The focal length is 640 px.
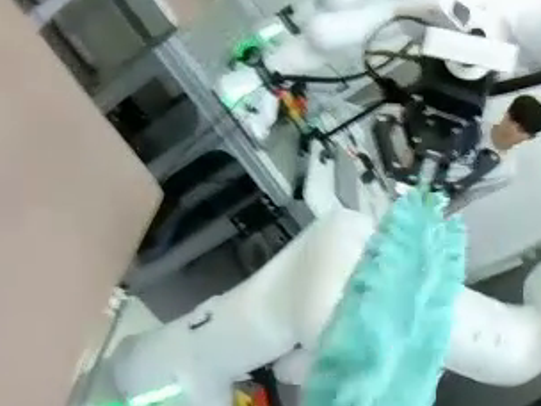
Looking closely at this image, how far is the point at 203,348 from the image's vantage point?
716mm

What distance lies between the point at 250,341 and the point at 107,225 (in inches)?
12.89

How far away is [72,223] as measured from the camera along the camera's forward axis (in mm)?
834

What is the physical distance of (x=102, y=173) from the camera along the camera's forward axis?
98.3 cm

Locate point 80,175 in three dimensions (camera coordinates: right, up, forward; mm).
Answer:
(-278, 47, 924)

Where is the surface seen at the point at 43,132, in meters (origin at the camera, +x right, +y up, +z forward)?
(-0.327, 0.110, 0.895)

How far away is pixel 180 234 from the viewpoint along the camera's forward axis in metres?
2.767

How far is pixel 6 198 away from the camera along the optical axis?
2.417 feet

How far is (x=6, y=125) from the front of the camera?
81.9 cm

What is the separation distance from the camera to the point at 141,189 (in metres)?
1.067

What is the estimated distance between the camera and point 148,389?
723 millimetres

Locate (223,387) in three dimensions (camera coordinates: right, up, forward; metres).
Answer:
(-0.057, -0.214, 0.730)

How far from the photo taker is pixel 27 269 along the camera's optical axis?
69.9 cm
